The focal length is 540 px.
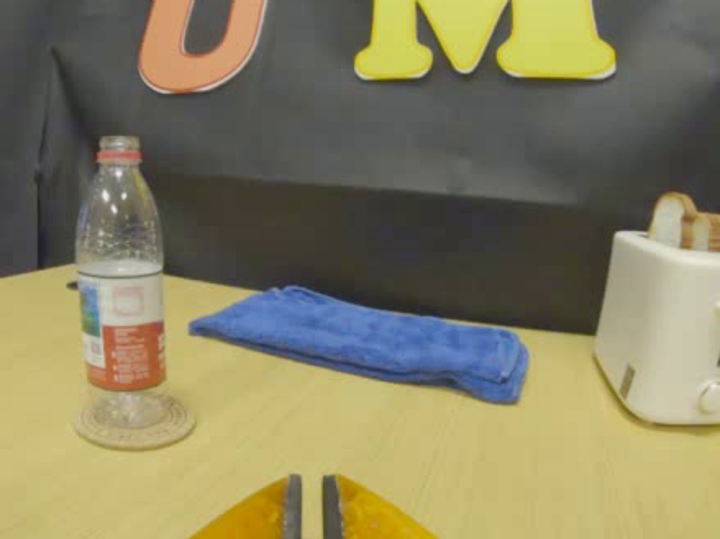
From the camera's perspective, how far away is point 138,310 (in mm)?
330

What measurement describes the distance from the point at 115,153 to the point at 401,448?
1.019ft

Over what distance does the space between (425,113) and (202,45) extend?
1.494ft

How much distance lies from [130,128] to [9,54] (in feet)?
1.53

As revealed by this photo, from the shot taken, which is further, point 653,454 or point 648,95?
point 648,95

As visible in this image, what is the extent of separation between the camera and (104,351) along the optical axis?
0.32 m

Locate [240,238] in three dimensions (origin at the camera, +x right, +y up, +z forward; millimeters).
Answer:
(-189, 55, 803)

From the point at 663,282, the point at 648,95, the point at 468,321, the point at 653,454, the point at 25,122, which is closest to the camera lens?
the point at 653,454

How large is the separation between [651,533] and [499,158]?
509 mm

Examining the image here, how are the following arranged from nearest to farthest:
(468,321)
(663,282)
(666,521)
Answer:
(666,521) → (663,282) → (468,321)

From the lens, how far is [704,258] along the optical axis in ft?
1.15

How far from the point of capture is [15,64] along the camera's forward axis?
935 mm

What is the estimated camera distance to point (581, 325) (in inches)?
24.38

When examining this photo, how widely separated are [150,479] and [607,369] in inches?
17.23

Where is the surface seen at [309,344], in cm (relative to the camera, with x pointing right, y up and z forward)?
(-5.1, -8.7, 52.1)

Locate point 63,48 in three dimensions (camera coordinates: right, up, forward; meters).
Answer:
(-0.689, 0.590, 0.970)

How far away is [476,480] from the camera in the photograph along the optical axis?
312mm

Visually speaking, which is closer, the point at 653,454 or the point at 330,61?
the point at 653,454

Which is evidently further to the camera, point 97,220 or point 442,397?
point 442,397

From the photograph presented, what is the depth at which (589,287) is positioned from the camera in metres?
0.60

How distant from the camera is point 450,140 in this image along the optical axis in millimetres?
646

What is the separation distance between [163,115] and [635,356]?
2.786 ft

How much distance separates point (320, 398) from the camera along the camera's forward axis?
43.4cm
